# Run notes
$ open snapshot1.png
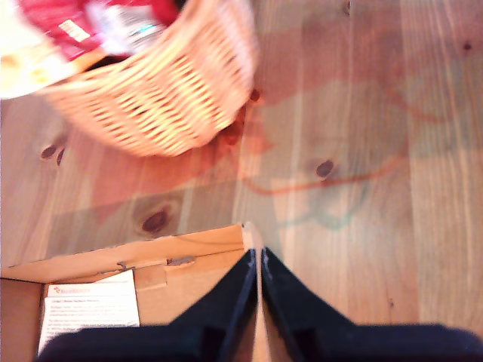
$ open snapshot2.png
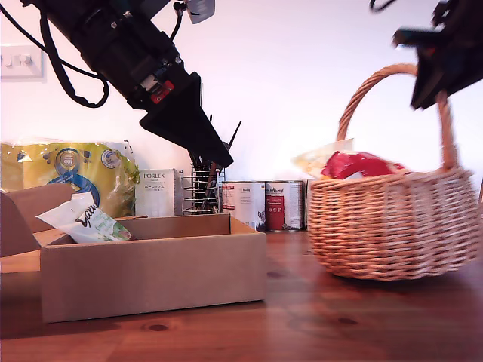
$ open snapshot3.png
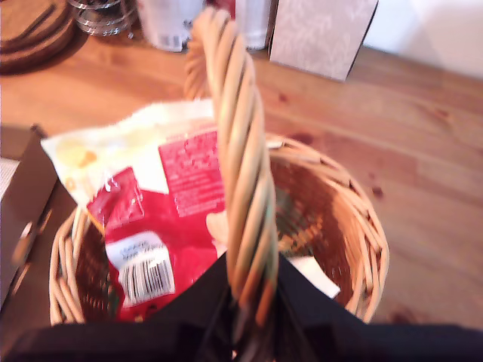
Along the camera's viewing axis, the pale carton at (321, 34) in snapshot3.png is 43.3 centimeters out.
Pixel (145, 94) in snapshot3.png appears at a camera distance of 44.6 centimeters.
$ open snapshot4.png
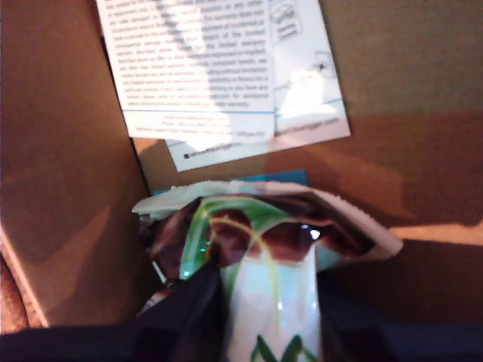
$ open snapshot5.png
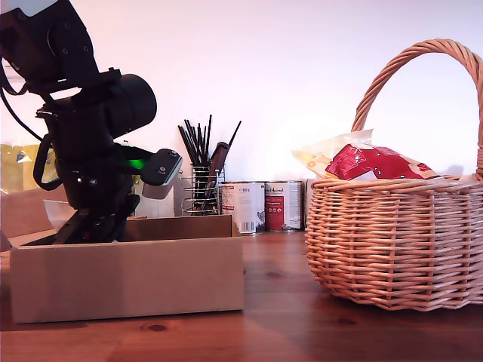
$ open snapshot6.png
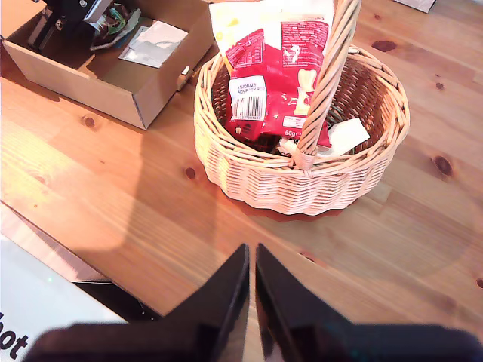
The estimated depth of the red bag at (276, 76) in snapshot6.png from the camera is 32.5 centimeters.
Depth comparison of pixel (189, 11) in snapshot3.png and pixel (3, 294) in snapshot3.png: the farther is pixel (189, 11) in snapshot3.png.
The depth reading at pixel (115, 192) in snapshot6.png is 41.2 centimeters.
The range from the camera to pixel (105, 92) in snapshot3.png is 44.1 centimeters.
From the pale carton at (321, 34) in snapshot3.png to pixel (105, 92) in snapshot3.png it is 28.4 centimeters.
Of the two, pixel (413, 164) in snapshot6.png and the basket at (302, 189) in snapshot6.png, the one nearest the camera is the basket at (302, 189) in snapshot6.png.
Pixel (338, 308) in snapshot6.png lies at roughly 36.2 centimeters from the camera.
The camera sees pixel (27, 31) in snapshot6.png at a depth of 45.8 centimeters.
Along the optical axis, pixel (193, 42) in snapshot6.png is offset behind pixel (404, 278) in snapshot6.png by 9.0 centimeters.
